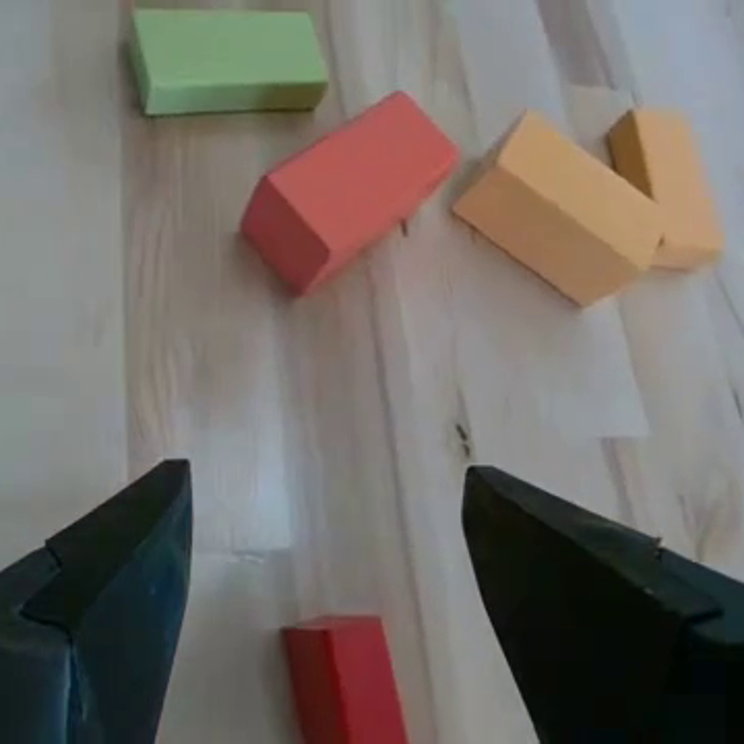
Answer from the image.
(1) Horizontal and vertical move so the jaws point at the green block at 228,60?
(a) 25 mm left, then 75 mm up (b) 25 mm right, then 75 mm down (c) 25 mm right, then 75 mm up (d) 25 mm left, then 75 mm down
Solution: (a)
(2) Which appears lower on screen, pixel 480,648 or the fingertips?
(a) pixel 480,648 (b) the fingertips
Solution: (a)
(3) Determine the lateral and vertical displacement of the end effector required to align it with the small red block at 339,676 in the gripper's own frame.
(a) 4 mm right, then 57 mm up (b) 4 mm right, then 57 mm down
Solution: (b)
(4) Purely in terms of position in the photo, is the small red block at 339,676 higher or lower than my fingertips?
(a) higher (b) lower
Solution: (b)
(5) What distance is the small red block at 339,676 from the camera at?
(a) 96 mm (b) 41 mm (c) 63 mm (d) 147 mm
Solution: (d)
